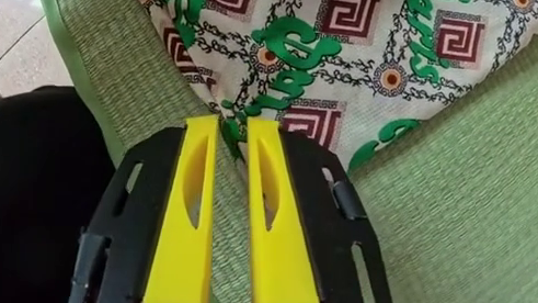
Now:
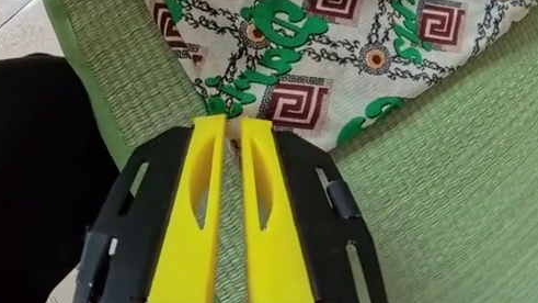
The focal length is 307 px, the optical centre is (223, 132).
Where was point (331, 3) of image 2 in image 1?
[345, 21]
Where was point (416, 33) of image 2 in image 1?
[434, 50]
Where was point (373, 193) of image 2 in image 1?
[384, 219]
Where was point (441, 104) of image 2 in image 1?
[457, 125]
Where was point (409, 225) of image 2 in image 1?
[422, 248]
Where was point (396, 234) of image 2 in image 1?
[408, 258]
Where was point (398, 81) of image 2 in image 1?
[413, 102]
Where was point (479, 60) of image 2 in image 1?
[497, 77]
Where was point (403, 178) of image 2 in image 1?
[415, 198]
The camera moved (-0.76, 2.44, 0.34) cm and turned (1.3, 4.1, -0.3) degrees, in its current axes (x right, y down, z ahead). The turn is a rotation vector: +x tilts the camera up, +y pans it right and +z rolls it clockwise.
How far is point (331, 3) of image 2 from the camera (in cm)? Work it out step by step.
Match in image 1: (345, 21)
Lens distortion: too large to triangulate
Depth ≈ 23.7 cm
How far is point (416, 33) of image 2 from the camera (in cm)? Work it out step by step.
Match in image 1: (434, 50)
Lens distortion: too large to triangulate
Depth ≈ 23.7 cm
